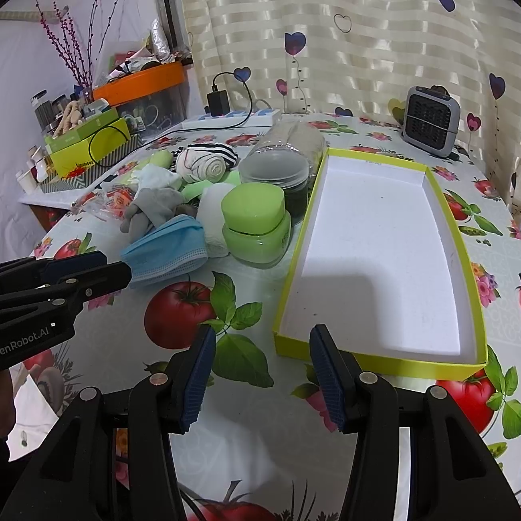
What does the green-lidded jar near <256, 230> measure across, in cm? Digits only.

5.6

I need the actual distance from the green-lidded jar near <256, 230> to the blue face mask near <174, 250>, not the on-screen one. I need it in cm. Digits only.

8.0

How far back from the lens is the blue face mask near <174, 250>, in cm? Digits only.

21.1

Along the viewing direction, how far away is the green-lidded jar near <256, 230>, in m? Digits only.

0.186

